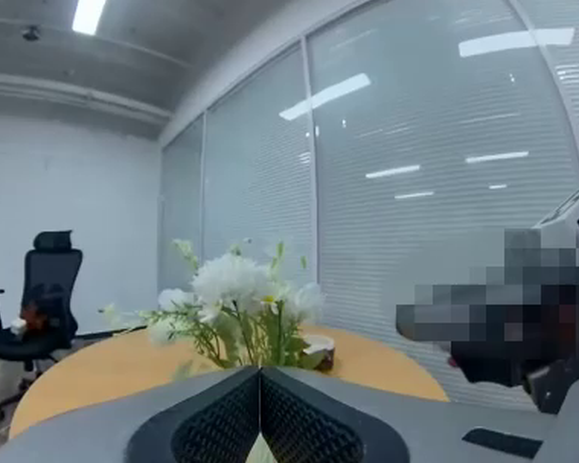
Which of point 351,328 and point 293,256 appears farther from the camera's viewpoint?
point 293,256

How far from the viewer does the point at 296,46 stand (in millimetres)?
1281

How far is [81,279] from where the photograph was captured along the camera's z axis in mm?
1867

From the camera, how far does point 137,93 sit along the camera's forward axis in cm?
244.4

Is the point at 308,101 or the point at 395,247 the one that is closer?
the point at 395,247

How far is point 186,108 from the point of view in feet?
7.117

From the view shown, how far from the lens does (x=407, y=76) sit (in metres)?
0.882

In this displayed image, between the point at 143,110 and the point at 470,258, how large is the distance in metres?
3.076

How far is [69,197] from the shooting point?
72.93 inches

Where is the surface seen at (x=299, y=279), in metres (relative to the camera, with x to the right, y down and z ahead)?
(0.054, 0.245, 1.162)

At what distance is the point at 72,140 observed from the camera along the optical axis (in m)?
1.894

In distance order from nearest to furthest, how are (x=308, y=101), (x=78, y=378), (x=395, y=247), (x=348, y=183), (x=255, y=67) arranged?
1. (x=78, y=378)
2. (x=395, y=247)
3. (x=348, y=183)
4. (x=308, y=101)
5. (x=255, y=67)

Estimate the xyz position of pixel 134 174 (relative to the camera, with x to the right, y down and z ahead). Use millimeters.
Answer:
(-1879, -751, 2429)

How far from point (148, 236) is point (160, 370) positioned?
246.3 cm

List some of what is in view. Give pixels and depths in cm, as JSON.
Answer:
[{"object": "office chair", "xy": [52, 273], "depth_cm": 107.5}, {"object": "flowers", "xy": [235, 297], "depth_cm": 16.4}]

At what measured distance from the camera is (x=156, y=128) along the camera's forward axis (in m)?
2.681

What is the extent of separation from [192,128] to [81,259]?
5.126 ft

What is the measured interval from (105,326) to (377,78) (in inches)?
128.21
